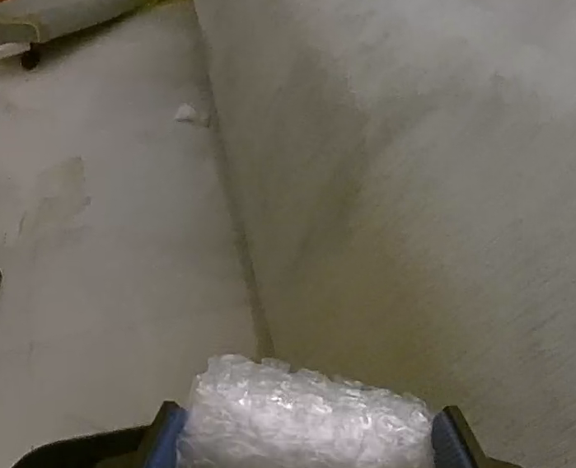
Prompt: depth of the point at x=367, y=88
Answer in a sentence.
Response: From the viewpoint of this photo, the point at x=367, y=88 is 241 millimetres away.

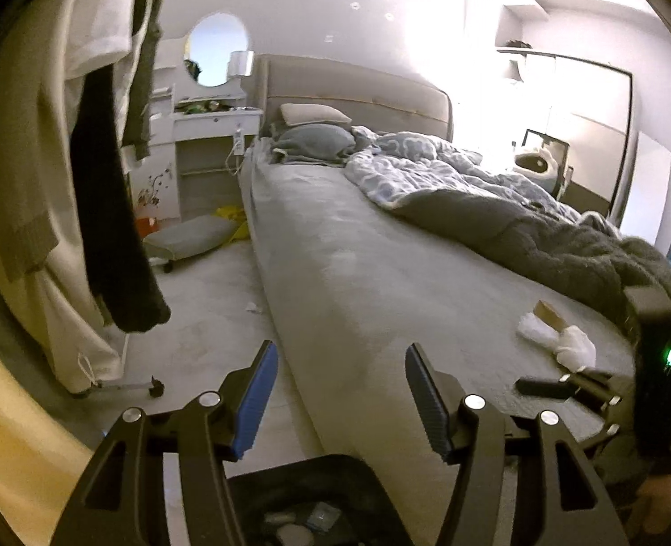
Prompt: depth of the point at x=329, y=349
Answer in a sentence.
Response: From the viewpoint of this photo, the point at x=329, y=349 is 392 millimetres away.

